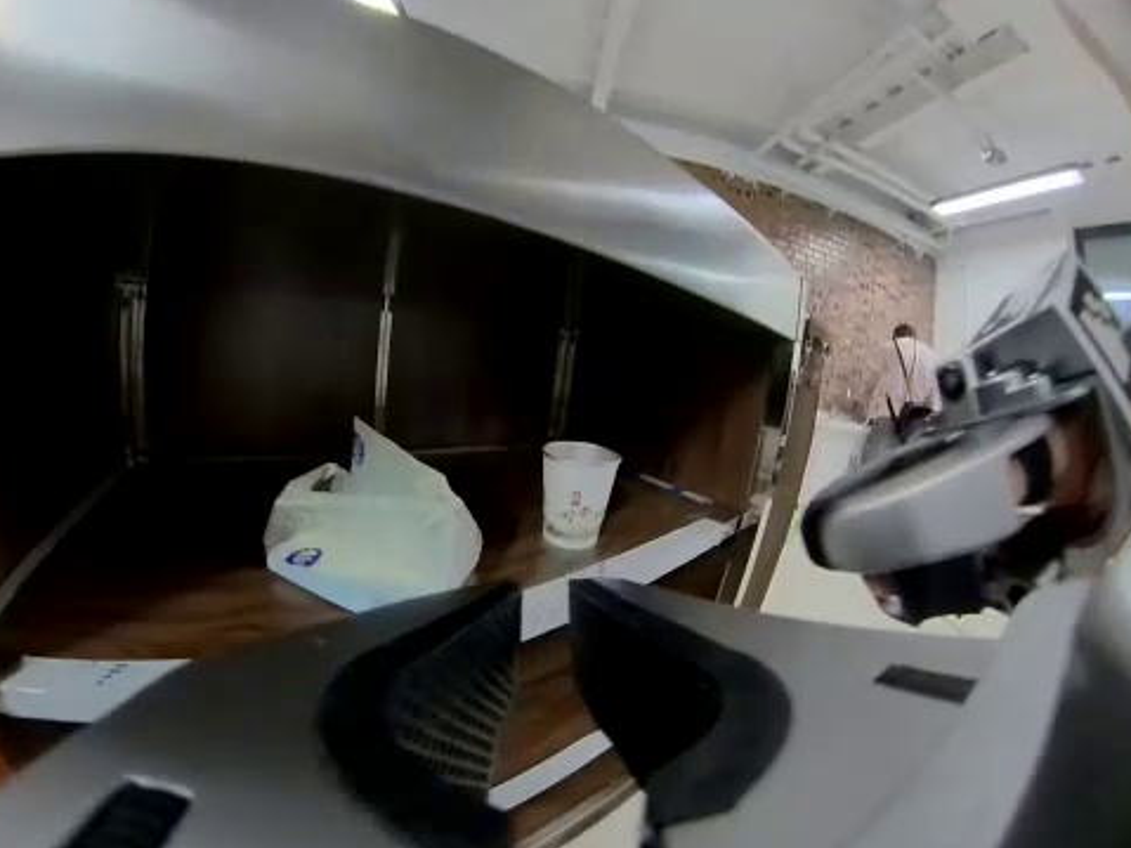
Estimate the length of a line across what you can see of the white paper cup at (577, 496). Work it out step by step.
Real size ≈ 5.4 cm
Edge pixels: (546, 496), (608, 496)
Size in the image = 608 - 546 = 62 px
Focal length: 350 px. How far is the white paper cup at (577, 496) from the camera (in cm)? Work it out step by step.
Depth = focal length · real size / size in the image = 350 · 5.4 / 62 = 30.5 cm
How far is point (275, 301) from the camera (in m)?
0.413
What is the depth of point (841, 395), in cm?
245.0
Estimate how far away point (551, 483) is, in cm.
31.3
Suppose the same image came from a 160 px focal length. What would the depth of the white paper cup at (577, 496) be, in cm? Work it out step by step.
Depth = focal length · real size / size in the image = 160 · 5.4 / 62 = 13.9 cm
